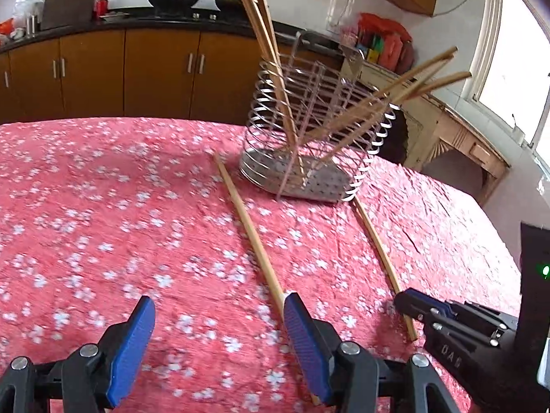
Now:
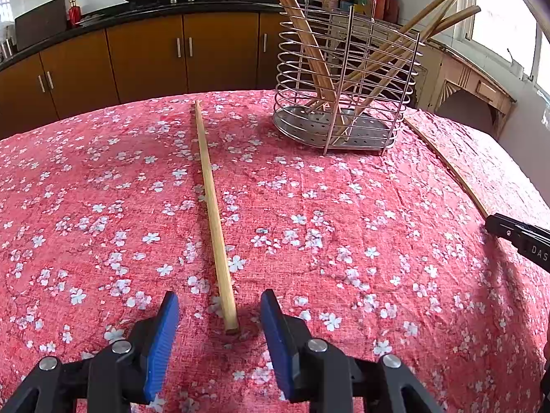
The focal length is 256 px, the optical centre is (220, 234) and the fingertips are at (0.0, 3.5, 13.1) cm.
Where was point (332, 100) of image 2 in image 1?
[293, 152]
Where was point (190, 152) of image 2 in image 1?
[158, 178]
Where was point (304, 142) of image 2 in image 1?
[260, 185]
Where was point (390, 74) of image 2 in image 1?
[354, 134]
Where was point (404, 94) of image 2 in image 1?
[367, 153]
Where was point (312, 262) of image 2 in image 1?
[229, 292]
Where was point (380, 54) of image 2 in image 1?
[346, 115]
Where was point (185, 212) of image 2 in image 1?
[138, 231]
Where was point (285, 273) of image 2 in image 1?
[203, 297]
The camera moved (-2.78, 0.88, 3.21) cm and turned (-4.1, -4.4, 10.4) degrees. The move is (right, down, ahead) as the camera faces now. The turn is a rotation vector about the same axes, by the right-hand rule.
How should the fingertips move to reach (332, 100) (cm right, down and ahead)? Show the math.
Match in image 1: (293, 152)
Lens distortion: too large to triangulate
Estimated depth ≈ 19.0 cm
Right of the camera ≈ 10.0 cm
Down from the camera ≈ -11.9 cm
Offset = (right, down, depth) - fingertips = (10.0, -11.9, 19.0) - (0.0, 3.5, 13.1) = (10.0, -15.4, 5.9) cm
Between the fingers? no
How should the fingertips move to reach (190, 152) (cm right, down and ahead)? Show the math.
Match in image 1: (158, 178)
Lens distortion: too large to triangulate
Estimated depth ≈ 21.4 cm
Right of the camera ≈ -2.6 cm
Down from the camera ≈ -7.1 cm
Offset = (right, down, depth) - fingertips = (-2.6, -7.1, 21.4) - (0.0, 3.5, 13.1) = (-2.6, -10.6, 8.3) cm
Between the fingers? no
